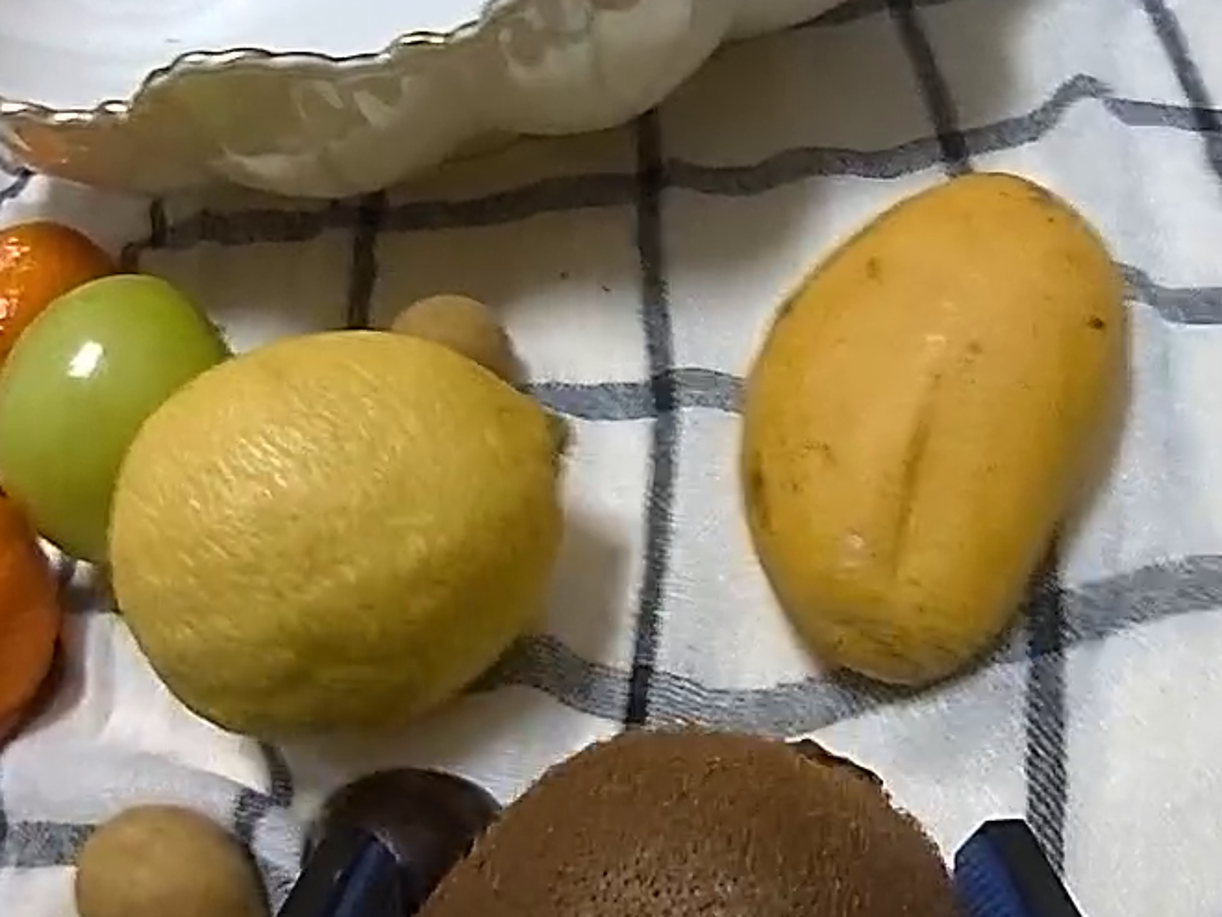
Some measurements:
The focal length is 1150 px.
Would the mango be narrow enough for fingers opened to 7.7cm? Yes or no?
=> Yes.
As the image shows it, is the lemon left or right of the mango?
=> Left.
